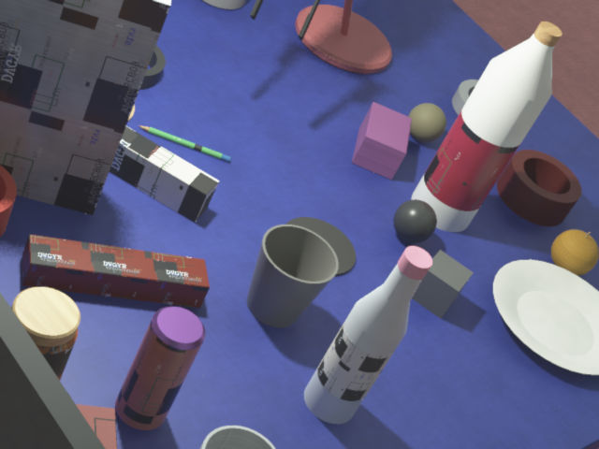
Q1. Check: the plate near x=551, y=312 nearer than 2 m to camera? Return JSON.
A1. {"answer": true}

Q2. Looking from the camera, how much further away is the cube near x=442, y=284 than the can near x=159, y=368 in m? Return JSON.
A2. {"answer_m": 0.3}

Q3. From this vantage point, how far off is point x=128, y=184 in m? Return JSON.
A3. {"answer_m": 1.5}

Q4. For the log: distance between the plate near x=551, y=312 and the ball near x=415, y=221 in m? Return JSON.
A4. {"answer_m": 0.2}

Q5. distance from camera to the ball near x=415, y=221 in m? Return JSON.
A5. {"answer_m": 1.6}

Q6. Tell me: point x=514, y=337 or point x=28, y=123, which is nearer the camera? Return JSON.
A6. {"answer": "point x=28, y=123"}

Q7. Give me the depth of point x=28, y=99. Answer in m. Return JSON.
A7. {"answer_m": 1.3}

